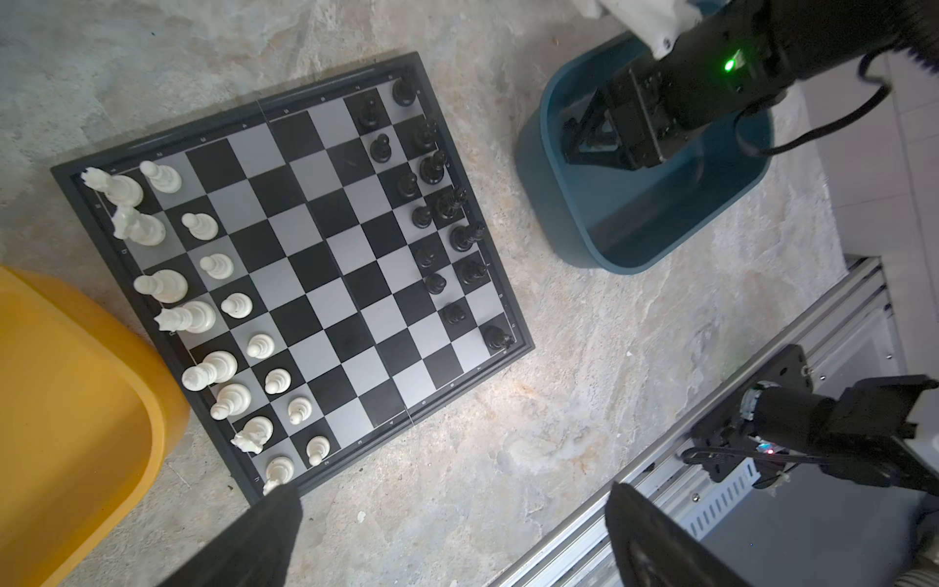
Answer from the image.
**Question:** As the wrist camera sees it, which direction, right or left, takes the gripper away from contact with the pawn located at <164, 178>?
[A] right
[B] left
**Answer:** A

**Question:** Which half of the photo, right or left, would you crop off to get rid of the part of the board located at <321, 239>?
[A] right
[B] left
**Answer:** B

